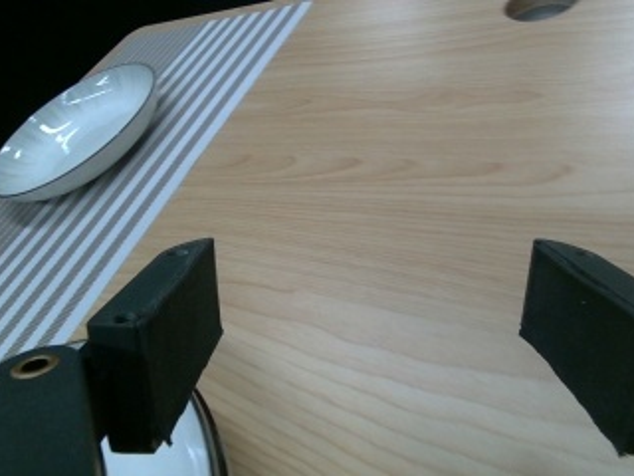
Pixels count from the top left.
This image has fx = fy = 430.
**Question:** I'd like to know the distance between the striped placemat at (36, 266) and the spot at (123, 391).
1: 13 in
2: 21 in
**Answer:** 1

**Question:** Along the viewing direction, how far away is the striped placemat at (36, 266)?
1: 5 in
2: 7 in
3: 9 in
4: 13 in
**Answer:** 4

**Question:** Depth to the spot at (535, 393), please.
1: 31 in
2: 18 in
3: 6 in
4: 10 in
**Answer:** 3

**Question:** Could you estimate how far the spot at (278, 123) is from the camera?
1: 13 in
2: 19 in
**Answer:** 1

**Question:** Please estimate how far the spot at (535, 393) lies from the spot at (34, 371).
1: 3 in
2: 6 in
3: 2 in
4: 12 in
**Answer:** 2

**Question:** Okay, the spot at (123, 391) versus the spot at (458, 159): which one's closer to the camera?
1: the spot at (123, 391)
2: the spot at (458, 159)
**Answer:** 1

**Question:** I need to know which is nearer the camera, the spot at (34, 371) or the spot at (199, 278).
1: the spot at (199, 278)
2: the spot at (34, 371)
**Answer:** 2

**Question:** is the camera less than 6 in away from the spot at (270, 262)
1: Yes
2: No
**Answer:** 2

